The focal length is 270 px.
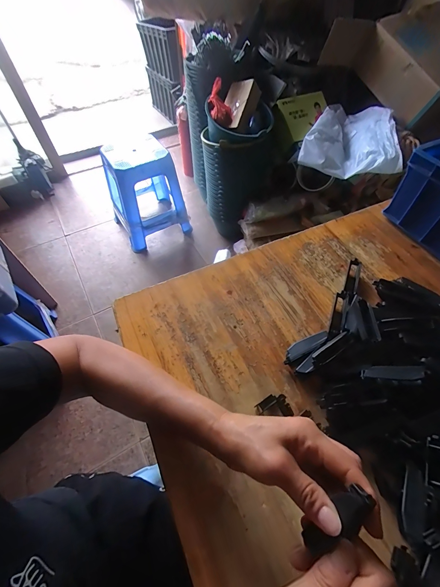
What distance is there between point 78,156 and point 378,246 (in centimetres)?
198.1

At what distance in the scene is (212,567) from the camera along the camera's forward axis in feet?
0.822

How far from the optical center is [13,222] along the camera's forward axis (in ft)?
5.012

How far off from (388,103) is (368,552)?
154.3 centimetres

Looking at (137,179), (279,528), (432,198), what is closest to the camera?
(279,528)

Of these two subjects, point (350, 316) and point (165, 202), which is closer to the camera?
point (350, 316)

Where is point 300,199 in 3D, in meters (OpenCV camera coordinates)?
(0.394, -0.459, 1.314)

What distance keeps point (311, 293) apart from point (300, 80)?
4.338 feet

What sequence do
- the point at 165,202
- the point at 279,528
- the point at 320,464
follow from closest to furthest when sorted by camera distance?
the point at 320,464 < the point at 279,528 < the point at 165,202

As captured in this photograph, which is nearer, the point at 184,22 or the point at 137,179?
the point at 137,179

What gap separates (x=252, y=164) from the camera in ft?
4.049

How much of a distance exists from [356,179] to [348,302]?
107.1cm

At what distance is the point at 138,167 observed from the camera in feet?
4.029

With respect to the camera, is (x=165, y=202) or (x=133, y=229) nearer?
(x=133, y=229)

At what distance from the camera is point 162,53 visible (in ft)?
7.000

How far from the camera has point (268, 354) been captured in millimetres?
367

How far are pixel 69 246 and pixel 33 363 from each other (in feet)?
4.520

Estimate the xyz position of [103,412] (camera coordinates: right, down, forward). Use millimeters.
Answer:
(-436, 443, 1007)

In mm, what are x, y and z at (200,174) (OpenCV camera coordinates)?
(-112, -686, 1550)

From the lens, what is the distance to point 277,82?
1222 millimetres

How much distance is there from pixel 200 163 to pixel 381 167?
2.844 ft

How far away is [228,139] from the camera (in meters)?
1.117

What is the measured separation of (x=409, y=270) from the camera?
1.476 ft
